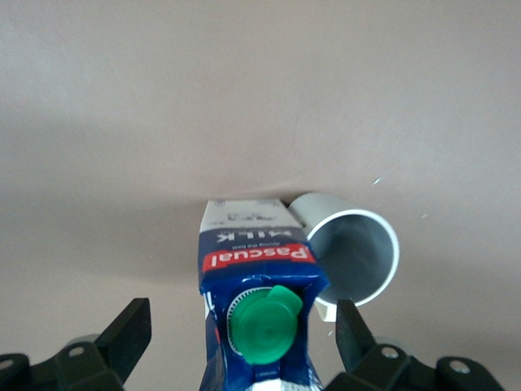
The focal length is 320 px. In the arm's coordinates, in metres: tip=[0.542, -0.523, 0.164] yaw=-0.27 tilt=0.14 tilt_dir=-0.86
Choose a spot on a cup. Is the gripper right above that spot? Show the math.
Cup: at (352, 253)
Spot straight below the gripper: (243, 318)
Error right in the picture ~ 0.111 m
Error up in the picture ~ -0.014 m, ignoring height (the point only appears above the landing spot because of the viewpoint)
Picture right, in the arm's axes = (cos(yaw), sin(yaw)) = (cos(-0.27), sin(-0.27)) = (0.964, -0.267)
Picture up, in the arm's axes = (-sin(yaw), cos(yaw)) = (0.267, 0.964)
Move = error right * picture right + error up * picture up = 0.111 * (0.964, -0.267) + (-0.014) * (0.267, 0.964) = (0.103, -0.043) m
New position = tip + move = (0.542, -0.523) + (0.103, -0.043) = (0.645, -0.566) m
Length of the move = sqrt(0.103**2 + (-0.043)**2) = 0.112 m
Lined up (within 0.02 m)? 0.112 >= 0.02, so no
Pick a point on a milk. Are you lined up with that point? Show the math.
Milk: at (253, 286)
Spot straight below the gripper: (243, 318)
Error right in the picture ~ 0.005 m
Error up in the picture ~ 0.018 m
Picture right, in the arm's axes = (cos(yaw), sin(yaw)) = (cos(-0.27), sin(-0.27)) = (0.964, -0.267)
Picture up, in the arm's axes = (-sin(yaw), cos(yaw)) = (0.267, 0.964)
Move = error right * picture right + error up * picture up = 0.005 * (0.964, -0.267) + 0.018 * (0.267, 0.964) = (0.010, 0.016) m
New position = tip + move = (0.542, -0.523) + (0.010, 0.016) = (0.552, -0.507) m
Length of the move = sqrt(0.010**2 + 0.016**2) = 0.019 m
Lined up (within 0.02 m)? 0.019 < 0.02, so yes
